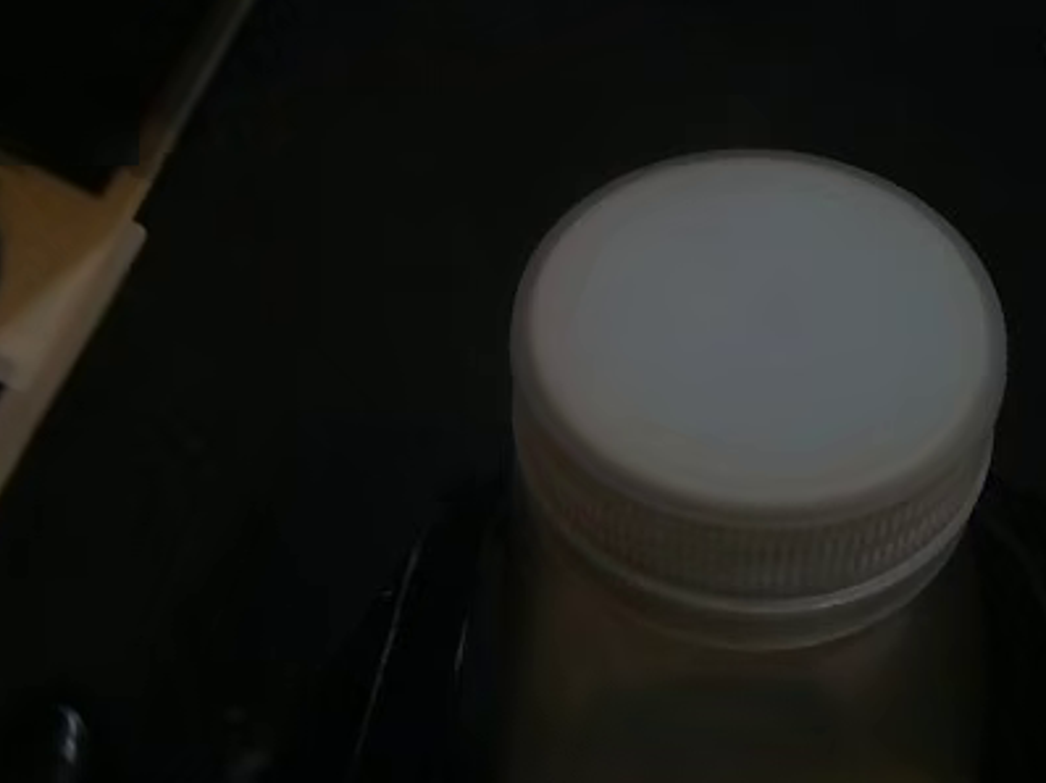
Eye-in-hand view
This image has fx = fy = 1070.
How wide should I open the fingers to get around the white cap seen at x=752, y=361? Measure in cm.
3.3cm
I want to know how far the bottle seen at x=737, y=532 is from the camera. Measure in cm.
6.3cm or so.
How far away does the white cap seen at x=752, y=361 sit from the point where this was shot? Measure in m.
Around 0.071m.
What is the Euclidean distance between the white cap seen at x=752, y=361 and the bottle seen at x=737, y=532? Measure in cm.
Looks like 1.2cm.
